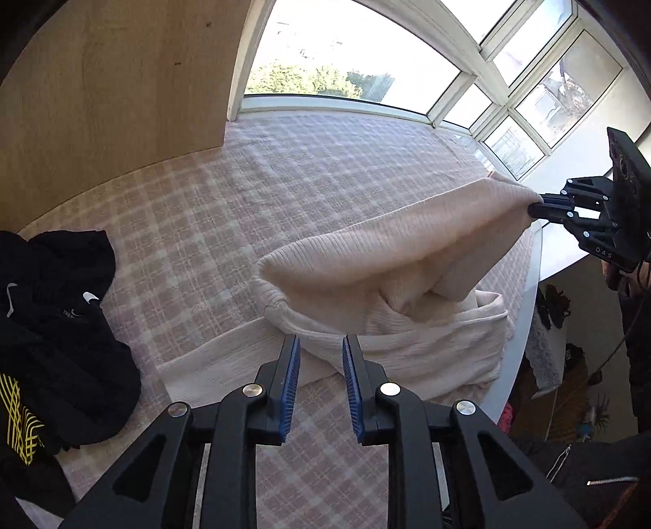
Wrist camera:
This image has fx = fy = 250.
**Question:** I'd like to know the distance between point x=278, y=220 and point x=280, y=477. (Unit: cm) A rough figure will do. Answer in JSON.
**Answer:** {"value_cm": 33}

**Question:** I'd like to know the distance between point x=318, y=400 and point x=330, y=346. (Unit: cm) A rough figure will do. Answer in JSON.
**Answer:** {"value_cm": 7}

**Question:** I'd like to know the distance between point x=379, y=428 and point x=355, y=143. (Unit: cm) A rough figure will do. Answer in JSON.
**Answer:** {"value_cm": 61}

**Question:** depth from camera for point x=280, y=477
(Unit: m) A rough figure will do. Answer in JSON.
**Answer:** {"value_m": 0.20}

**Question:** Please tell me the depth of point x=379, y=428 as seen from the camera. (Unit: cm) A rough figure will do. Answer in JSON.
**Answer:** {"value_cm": 6}

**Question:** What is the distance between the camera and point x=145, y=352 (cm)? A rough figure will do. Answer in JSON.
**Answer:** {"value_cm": 21}

